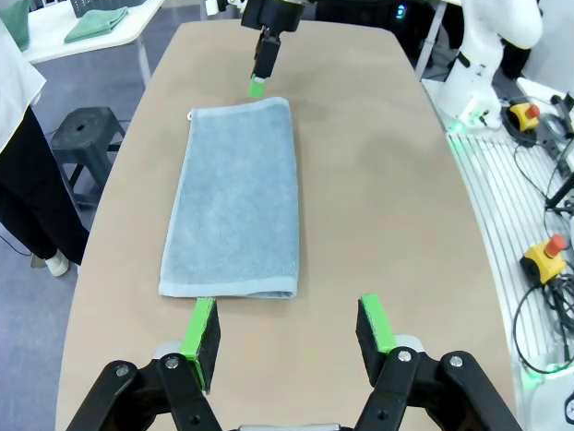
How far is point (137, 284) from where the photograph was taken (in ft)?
1.30

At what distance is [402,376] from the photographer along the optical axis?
3.49 inches

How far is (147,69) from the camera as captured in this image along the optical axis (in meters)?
1.17

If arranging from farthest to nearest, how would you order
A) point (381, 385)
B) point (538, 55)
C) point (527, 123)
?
1. point (538, 55)
2. point (527, 123)
3. point (381, 385)

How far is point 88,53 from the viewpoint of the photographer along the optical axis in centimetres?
231.5

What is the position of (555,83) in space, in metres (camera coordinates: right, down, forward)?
(2.079, -1.036, 1.848)

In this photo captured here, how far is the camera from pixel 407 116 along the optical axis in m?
0.61

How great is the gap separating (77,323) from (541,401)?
0.76m

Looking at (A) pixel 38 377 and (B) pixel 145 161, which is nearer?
(B) pixel 145 161

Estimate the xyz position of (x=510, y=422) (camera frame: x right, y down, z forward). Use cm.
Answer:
(5.9, 5.4, 6.2)

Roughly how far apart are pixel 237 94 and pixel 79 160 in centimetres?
97.0

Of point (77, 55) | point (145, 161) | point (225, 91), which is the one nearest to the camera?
point (145, 161)

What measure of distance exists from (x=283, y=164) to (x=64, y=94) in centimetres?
239.2

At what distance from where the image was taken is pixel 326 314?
393 millimetres

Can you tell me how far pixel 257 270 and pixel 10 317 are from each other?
1517 millimetres

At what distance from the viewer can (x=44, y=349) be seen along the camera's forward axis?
109.2 centimetres

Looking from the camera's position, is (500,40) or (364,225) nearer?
(364,225)

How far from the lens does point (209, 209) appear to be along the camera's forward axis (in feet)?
1.52

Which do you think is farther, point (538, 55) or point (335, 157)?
point (538, 55)

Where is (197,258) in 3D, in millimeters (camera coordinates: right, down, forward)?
(-116, 56, 422)

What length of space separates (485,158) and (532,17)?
0.40 m

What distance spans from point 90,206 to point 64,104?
1.07 m

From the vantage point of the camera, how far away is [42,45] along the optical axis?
788mm
